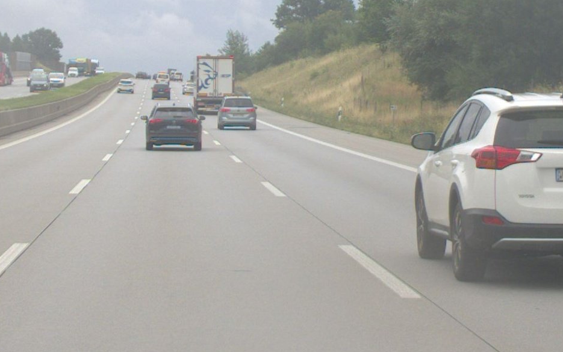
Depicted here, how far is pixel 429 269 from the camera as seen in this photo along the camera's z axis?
1933 centimetres

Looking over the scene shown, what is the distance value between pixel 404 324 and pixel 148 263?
543 cm

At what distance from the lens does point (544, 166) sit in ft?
51.7

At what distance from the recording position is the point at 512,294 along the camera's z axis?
1614cm

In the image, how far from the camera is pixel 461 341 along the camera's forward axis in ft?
44.4

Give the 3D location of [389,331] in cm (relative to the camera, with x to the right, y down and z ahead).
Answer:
(73, 104, 1398)

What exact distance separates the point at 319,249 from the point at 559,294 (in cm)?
526

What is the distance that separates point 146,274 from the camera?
18.5 m

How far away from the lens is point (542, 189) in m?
15.9

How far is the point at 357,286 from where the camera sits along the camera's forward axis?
17542 mm

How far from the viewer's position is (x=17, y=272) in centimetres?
1835

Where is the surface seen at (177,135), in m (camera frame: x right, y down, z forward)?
(-3.06, -1.19, 60.85)

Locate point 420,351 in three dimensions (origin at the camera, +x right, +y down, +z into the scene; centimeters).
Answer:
(87, 110, 1303)

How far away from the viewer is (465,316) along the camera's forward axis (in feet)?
49.6
